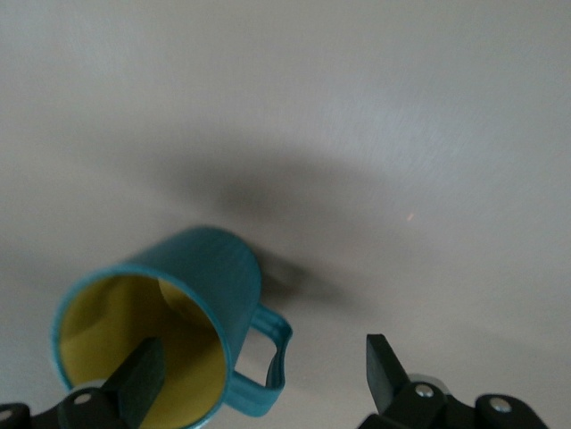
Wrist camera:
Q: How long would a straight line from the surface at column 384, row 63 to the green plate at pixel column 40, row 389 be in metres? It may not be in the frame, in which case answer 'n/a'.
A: n/a
